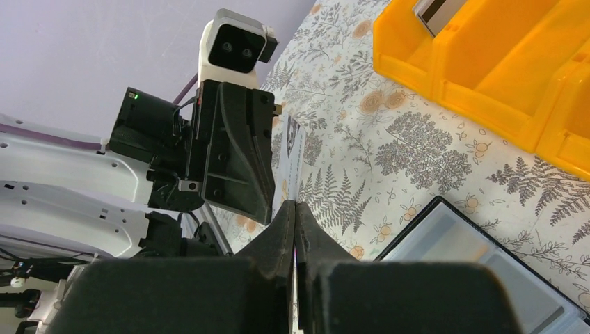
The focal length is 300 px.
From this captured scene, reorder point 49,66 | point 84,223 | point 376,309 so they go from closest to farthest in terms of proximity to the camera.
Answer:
point 376,309, point 84,223, point 49,66

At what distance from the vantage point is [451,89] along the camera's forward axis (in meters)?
0.305

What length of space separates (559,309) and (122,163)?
1.330 feet

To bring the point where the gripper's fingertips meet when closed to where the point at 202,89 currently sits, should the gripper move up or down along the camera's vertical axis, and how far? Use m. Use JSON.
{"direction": "up", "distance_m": 0.085}

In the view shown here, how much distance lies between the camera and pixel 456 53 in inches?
11.64

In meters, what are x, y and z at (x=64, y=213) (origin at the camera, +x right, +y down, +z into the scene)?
(-0.302, 0.056, 0.385)

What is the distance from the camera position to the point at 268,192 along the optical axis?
21.0 centimetres

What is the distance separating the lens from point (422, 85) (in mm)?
344

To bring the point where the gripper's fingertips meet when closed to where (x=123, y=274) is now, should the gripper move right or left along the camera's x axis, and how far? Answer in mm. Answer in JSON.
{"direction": "left", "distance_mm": 18}

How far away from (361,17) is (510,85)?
0.337 meters

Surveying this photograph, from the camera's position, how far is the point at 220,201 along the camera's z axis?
24.2 cm

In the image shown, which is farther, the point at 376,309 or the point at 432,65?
the point at 432,65

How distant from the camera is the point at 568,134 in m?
0.218

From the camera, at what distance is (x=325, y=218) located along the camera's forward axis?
417 mm

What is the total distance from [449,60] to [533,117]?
98 mm

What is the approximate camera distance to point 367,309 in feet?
0.099

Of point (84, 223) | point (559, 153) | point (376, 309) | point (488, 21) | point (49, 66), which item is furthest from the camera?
point (49, 66)

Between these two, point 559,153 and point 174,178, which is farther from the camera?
point 174,178

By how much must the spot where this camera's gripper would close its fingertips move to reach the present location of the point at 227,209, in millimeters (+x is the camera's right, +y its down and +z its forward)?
(-54, 12, 84)

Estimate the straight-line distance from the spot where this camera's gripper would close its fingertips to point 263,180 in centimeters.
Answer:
7.1

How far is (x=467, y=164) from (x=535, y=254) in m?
0.103

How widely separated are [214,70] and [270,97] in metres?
0.055

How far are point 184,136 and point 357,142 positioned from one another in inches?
9.34

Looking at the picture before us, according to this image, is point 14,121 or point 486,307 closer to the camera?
point 486,307

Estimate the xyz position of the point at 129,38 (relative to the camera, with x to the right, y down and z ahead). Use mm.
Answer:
(-354, -277, 627)

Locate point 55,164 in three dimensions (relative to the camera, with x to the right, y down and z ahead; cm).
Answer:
(-25.4, -0.6, 31.1)

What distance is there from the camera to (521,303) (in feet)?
0.743
